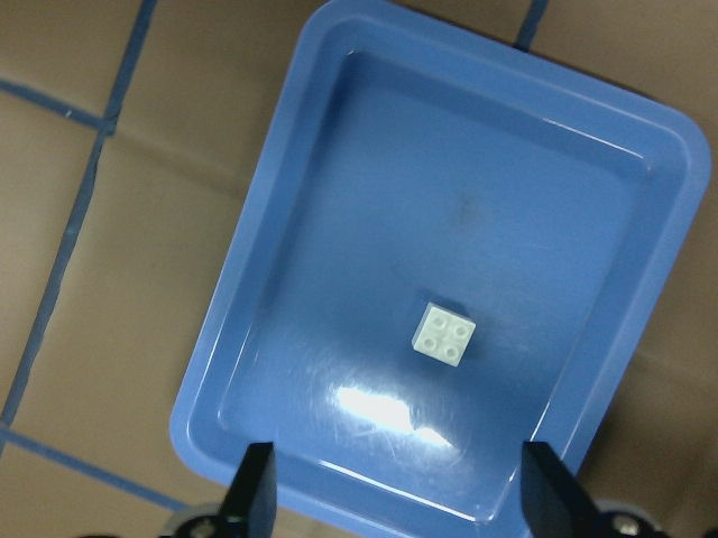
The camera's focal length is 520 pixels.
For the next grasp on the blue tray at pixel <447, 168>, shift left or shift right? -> The blue tray at pixel <447, 168> is positioned to the gripper's right.
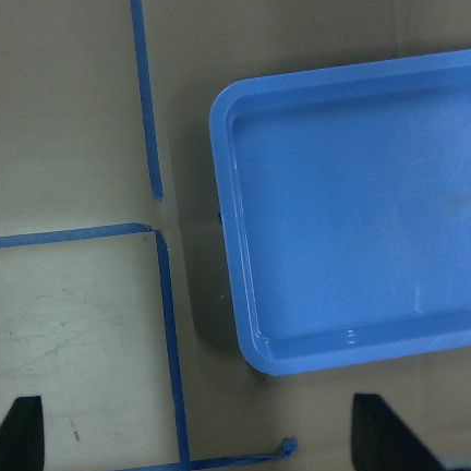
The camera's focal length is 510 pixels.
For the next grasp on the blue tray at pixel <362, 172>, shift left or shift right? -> The blue tray at pixel <362, 172> is positioned to the gripper's right.
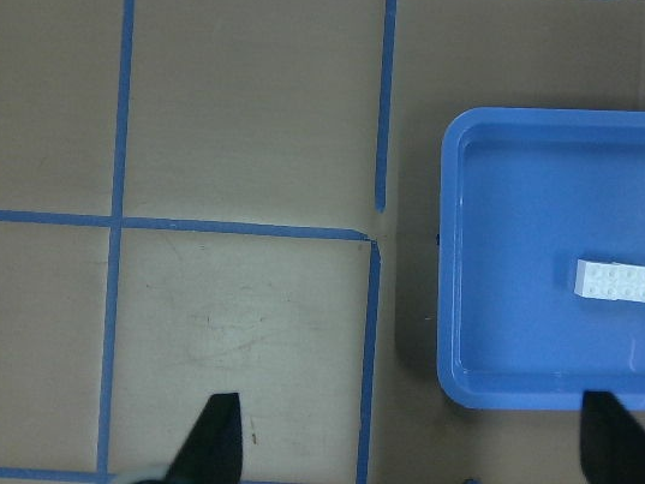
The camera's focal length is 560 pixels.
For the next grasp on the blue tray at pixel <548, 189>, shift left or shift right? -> The blue tray at pixel <548, 189> is positioned to the gripper's right.
